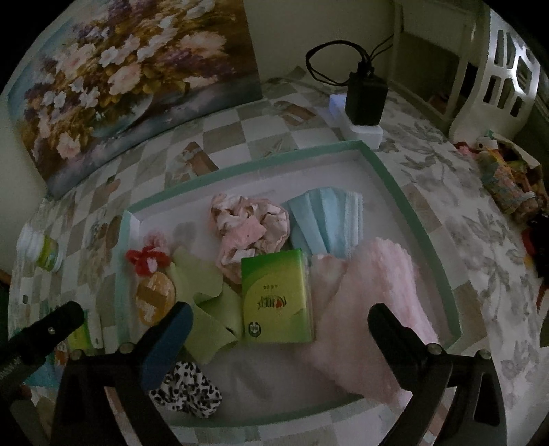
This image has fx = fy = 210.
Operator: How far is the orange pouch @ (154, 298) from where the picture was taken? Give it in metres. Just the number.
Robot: 0.162
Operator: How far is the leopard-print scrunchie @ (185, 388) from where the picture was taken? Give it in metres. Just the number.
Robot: 0.114
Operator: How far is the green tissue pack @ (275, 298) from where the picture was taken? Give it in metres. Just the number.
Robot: 0.138
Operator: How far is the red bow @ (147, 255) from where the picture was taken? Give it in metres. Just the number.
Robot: 0.174
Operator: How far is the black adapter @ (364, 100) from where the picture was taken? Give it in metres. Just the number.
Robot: 0.197
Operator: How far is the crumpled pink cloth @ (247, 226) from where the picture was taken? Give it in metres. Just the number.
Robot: 0.174
